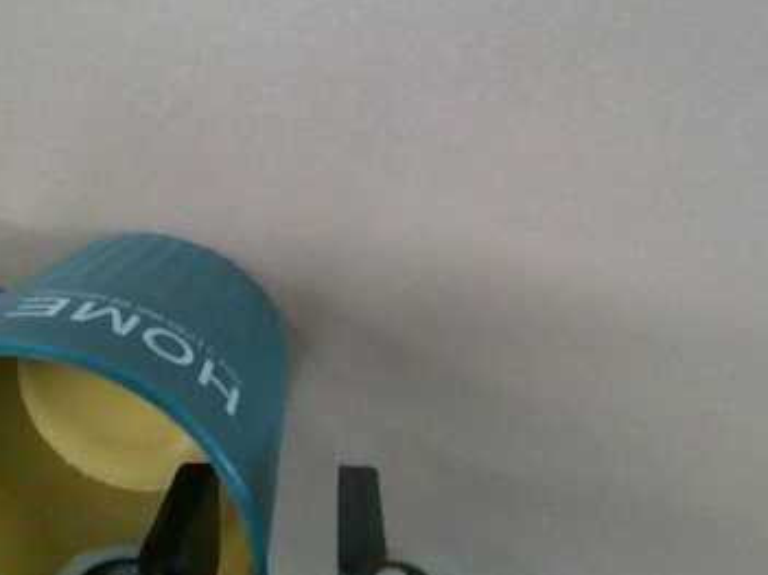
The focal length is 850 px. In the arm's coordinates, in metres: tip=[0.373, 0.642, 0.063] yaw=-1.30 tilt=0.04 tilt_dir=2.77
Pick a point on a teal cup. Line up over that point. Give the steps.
Teal cup: at (145, 313)
Going straight down, the gripper lands at: (282, 516)
Gap right in the picture: about -0.025 m
Gap up in the picture: about 0.040 m
Picture right, in the arm's axes = (cos(yaw), sin(yaw)) = (cos(-1.30), sin(-1.30)) = (0.267, -0.964)
Picture up, in the arm's axes = (-sin(yaw), cos(yaw)) = (0.964, 0.267)
Move = gap right * picture right + gap up * picture up = -0.025 * (0.267, -0.964) + 0.040 * (0.964, 0.267) = (0.032, 0.035) m
New position = tip + move = (0.373, 0.642) + (0.032, 0.035) = (0.405, 0.677) m
Distance to move = sqrt(0.032^2 + 0.035^2) = 0.047 m
Lined up before moving (within 0.02 m)? 0.047 >= 0.02, so no
